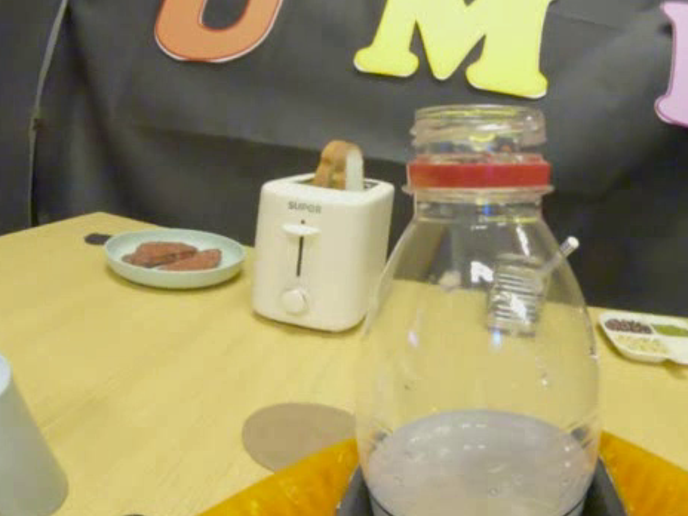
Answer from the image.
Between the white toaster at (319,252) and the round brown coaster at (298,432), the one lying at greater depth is the white toaster.
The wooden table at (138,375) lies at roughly 35.2 centimeters from the camera.
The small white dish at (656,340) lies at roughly 49.9 centimeters from the camera.
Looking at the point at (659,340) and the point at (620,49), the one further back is the point at (620,49).
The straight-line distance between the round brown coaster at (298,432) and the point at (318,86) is 67.8 centimeters.
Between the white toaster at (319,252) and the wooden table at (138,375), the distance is 21.4 centimeters.
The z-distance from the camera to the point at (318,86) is 79.6 centimeters.
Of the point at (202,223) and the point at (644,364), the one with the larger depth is the point at (202,223).
